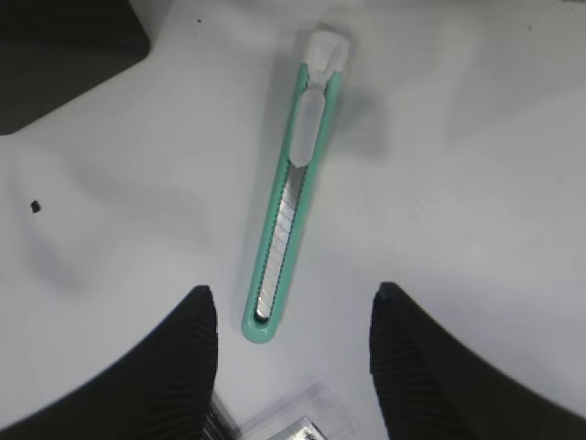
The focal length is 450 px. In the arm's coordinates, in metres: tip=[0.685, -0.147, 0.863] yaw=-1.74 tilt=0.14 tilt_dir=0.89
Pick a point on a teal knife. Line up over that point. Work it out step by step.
Teal knife: pixel (291, 192)
Going straight down, the gripper lands at: (305, 212)
Gap right in the image: about -0.006 m
Gap up in the image: about 0.008 m
Image right, in the arm's axes = (cos(yaw), sin(yaw)) = (cos(-1.74), sin(-1.74)) = (-0.168, -0.986)
Image up, in the arm's axes = (-sin(yaw), cos(yaw)) = (0.986, -0.168)
Move = gap right * image right + gap up * image up = -0.006 * (-0.168, -0.986) + 0.008 * (0.986, -0.168) = (0.009, 0.005) m
Goal = tip + move = (0.685, -0.147) + (0.009, 0.005) = (0.694, -0.142) m
Distance to move = sqrt(0.009^2 + 0.005^2) = 0.010 m
Lined up before moving (within 0.02 m)? 0.010 < 0.02, so yes
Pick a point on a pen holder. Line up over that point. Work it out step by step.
Pen holder: pixel (65, 54)
Going straight down, the gripper lands at: (305, 212)
Gap right in the image: about -0.069 m
Gap up in the image: about 0.060 m
Image right, in the arm's axes = (cos(yaw), sin(yaw)) = (cos(-1.74), sin(-1.74)) = (-0.168, -0.986)
Image up, in the arm's axes = (-sin(yaw), cos(yaw)) = (0.986, -0.168)
Move = gap right * image right + gap up * image up = -0.069 * (-0.168, -0.986) + 0.060 * (0.986, -0.168) = (0.071, 0.058) m
Goal = tip + move = (0.685, -0.147) + (0.071, 0.058) = (0.756, -0.089) m
Distance to move = sqrt(0.071^2 + 0.058^2) = 0.092 m
Lined up before moving (within 0.02 m)? 0.092 >= 0.02, so no
